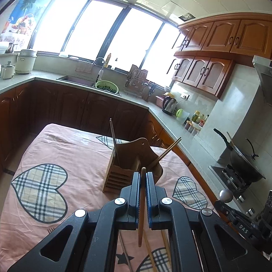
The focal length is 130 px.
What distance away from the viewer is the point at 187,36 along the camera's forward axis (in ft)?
4.346

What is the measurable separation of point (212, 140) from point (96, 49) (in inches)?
77.85

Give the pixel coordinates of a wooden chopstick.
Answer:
(141, 209)

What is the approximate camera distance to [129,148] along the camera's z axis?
14.93 inches

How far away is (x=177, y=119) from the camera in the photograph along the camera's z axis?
5.064 feet

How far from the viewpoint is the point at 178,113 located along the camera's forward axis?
1514 mm

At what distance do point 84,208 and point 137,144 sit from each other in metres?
0.239

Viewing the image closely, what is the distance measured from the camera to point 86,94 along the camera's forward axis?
50.52 inches

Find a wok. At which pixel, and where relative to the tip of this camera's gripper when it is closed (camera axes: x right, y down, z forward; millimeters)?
(243,163), offset (628, 112, 431)

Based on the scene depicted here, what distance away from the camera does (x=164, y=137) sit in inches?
43.83

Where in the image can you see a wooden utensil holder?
[132, 165]

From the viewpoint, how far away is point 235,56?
70.9cm

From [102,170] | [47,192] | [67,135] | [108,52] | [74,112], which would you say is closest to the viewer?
[47,192]

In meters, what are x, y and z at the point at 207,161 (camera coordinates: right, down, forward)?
(0.514, 0.175, 0.821)

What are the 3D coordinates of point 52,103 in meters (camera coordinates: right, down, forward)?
(-0.936, -0.374, 1.214)

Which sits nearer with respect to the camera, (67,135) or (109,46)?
(67,135)

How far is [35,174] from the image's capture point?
0.977 feet

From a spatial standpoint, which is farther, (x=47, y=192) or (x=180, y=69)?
(x=180, y=69)

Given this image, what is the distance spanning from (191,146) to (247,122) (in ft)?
1.762

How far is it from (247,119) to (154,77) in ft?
5.584
